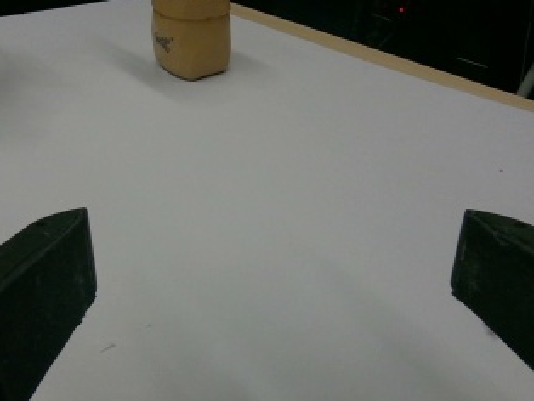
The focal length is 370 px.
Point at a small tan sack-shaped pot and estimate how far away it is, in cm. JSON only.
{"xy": [189, 26], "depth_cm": 33.2}
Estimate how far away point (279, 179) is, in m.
0.25
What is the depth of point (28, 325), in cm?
6.4
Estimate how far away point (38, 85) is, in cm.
35.1
